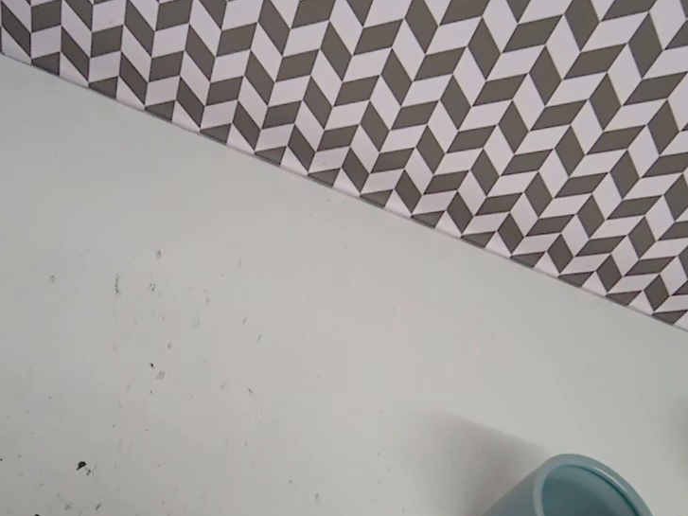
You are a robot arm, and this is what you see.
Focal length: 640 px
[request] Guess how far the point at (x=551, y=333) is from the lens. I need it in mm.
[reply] about 565 mm
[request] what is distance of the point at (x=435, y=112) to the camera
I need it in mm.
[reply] about 565 mm
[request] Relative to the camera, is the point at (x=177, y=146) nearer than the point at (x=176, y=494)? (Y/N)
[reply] N
